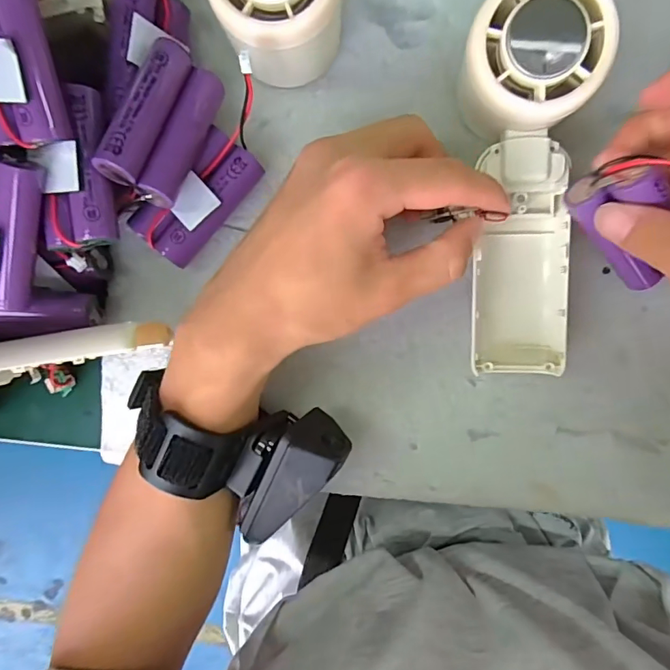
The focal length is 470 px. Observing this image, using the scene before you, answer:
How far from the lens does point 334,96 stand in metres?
0.239

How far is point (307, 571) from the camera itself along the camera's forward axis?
1.117ft

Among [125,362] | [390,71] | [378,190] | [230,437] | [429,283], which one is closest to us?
[378,190]

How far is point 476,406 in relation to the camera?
245 millimetres

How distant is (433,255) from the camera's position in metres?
0.190

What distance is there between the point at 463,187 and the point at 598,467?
16.2 centimetres

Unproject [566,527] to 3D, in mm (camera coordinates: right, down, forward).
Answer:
(173, 143, 344)

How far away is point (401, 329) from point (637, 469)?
0.141m

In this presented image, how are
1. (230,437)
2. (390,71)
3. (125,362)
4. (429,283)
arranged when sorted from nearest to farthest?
(429,283) → (230,437) → (390,71) → (125,362)

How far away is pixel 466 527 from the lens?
328mm

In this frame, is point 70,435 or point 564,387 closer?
point 564,387

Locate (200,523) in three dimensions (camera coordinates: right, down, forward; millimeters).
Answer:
(-63, 88, 223)

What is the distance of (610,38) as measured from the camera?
176mm

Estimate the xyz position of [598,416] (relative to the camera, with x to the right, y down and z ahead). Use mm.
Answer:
(136, 42, 236)

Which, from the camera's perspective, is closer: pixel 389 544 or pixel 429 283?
pixel 429 283

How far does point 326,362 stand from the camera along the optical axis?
0.830 feet

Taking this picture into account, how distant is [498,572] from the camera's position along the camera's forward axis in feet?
0.903

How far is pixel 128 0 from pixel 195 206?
0.299ft

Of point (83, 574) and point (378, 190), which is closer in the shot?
point (378, 190)

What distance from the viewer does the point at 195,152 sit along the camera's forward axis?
0.744 feet

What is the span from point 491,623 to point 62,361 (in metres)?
0.266

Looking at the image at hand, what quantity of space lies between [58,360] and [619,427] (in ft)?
0.966

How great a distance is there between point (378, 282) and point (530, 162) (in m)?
0.090
